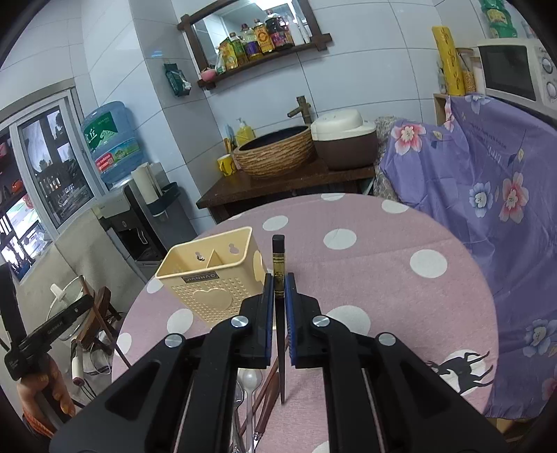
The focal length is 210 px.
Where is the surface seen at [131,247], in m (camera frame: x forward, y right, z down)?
(0.998, -0.833, 0.128)

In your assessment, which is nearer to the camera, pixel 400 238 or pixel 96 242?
pixel 400 238

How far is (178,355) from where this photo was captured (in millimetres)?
52

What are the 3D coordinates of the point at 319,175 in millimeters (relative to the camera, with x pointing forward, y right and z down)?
(767, 150, -185)

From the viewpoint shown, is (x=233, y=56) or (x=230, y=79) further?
(x=230, y=79)

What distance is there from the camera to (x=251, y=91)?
103.3 cm

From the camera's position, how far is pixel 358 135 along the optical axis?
61.8cm

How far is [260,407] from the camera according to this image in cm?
20.8

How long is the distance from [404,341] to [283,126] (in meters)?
1.164

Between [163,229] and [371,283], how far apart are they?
96.6 cm

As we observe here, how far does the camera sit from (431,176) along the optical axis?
58.0cm

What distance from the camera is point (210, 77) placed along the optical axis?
0.934 meters

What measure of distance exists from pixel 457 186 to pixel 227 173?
112.1 centimetres

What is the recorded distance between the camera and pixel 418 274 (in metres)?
0.298

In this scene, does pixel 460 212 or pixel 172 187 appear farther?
pixel 172 187

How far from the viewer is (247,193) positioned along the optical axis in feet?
2.885

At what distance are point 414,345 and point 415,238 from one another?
0.225 m

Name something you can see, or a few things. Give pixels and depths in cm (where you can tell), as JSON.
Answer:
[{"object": "white spoon", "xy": [251, 378], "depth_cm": 25.0}, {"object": "holder", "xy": [212, 275], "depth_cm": 24.4}, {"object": "purple floral cover", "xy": [487, 195]}, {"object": "gold band", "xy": [277, 258]}]
